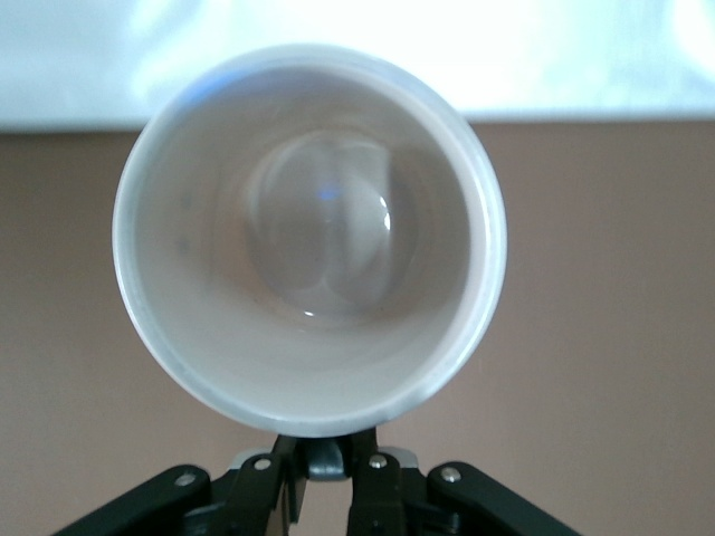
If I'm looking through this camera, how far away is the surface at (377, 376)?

The distance from the camera to the surface at (377, 376) is 0.122 m.

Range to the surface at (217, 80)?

The camera is separated from the surface at (217, 80) by 0.111 m.

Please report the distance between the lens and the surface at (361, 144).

The depth of the surface at (361, 144) is 0.177 m.

